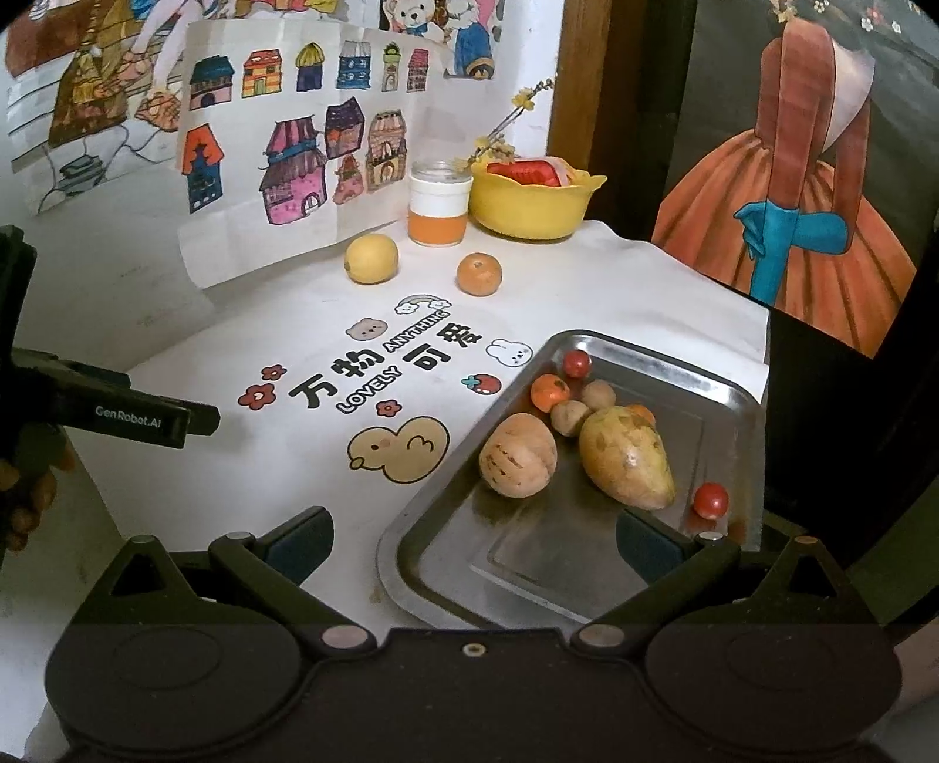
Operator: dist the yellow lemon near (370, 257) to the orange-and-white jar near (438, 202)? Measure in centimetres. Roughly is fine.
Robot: about 14 centimetres
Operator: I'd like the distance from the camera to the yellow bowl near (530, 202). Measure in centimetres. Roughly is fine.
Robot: about 53 centimetres
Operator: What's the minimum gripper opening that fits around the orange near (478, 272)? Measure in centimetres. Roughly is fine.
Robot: about 5 centimetres
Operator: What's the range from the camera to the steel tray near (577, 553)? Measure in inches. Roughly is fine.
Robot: about 9 inches
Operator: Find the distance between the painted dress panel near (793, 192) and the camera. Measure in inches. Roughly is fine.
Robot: about 24 inches
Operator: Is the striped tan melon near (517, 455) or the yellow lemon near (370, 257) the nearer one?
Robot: the striped tan melon
